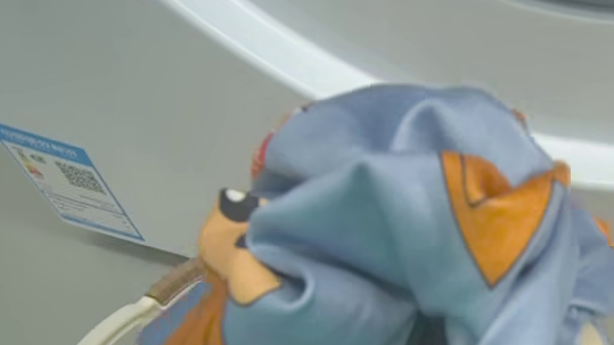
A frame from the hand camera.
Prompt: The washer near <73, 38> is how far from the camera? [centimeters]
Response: 30.6 centimetres.

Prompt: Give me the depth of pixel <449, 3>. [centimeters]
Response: 24.2 centimetres.

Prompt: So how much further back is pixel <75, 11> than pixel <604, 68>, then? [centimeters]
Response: 6.3 centimetres.

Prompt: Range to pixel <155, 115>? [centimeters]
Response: 33.2 centimetres.

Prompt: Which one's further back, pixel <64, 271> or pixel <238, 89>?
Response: Pixel <64, 271>.

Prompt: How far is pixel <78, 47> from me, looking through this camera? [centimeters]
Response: 31.0 centimetres.

